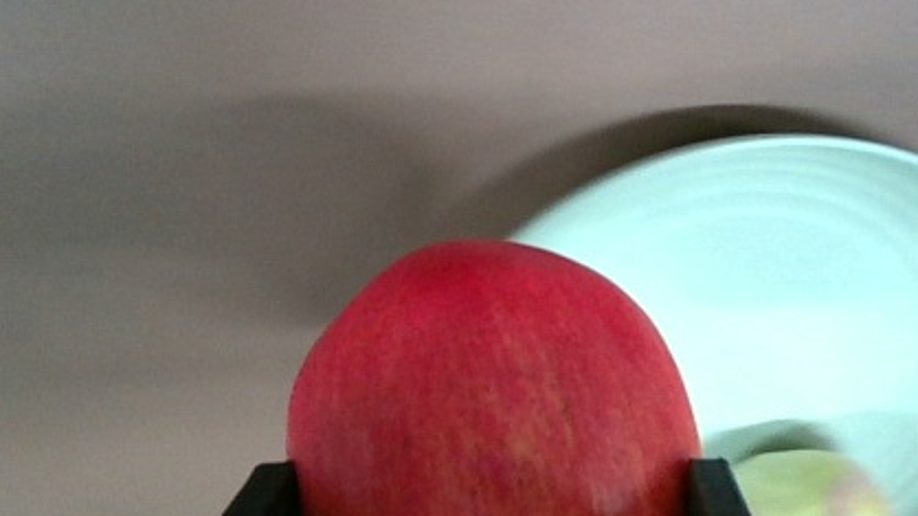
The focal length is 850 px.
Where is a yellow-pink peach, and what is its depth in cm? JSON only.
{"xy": [831, 514], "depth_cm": 27.3}
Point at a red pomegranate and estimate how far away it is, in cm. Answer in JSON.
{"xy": [495, 453], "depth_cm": 12.6}
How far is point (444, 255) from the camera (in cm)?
15.5
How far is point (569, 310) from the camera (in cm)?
14.6
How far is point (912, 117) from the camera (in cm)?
25.7
